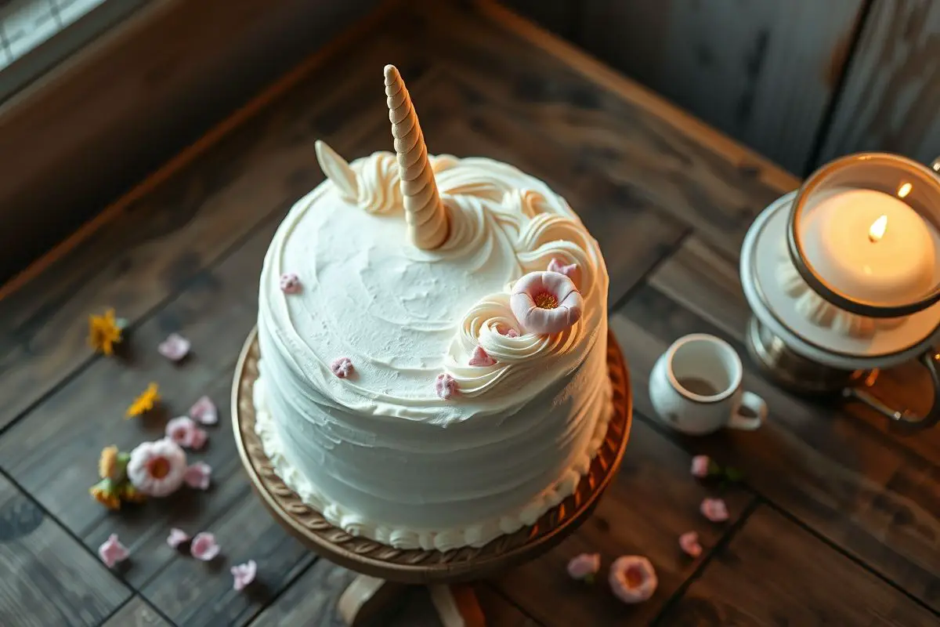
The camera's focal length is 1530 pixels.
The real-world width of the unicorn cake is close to 172 millimeters.
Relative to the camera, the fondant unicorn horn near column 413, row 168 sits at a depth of 723 millimeters.
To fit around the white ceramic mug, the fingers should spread 76 millimeters.
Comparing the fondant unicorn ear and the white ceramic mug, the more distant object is the white ceramic mug.
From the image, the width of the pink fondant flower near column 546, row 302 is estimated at 35 millimeters.
